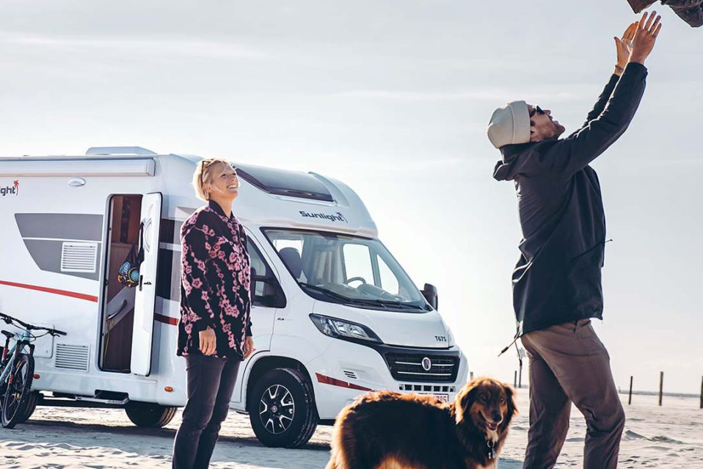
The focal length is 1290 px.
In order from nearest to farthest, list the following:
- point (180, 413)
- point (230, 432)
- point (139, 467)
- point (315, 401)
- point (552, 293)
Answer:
point (552, 293) < point (139, 467) < point (315, 401) < point (230, 432) < point (180, 413)

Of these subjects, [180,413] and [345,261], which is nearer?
[345,261]

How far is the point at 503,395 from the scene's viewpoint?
653cm

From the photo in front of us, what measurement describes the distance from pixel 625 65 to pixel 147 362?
25.8 ft

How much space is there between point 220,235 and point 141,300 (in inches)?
218

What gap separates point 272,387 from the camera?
1259cm

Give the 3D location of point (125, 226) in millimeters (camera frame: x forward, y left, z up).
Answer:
(14174, 2505, 88)

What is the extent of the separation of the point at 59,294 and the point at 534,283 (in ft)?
29.1

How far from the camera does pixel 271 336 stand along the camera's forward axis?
40.8ft

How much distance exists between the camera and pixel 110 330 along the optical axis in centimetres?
1407

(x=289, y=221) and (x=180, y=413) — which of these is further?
(x=180, y=413)

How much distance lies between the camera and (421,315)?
42.2 ft

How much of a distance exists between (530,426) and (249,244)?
6717 millimetres

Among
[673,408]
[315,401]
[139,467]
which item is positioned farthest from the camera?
[673,408]

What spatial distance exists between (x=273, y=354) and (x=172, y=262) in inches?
56.9

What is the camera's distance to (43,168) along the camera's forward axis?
13.9 m

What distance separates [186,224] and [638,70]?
9.35ft

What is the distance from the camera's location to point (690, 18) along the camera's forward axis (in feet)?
19.5

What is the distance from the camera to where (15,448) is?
10.9 meters

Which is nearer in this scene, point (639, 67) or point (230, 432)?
point (639, 67)

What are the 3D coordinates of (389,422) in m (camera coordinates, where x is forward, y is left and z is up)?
(6.85, -0.20, -0.99)

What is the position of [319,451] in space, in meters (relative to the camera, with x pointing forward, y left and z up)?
(12.41, 0.31, -2.07)

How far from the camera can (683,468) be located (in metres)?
12.4
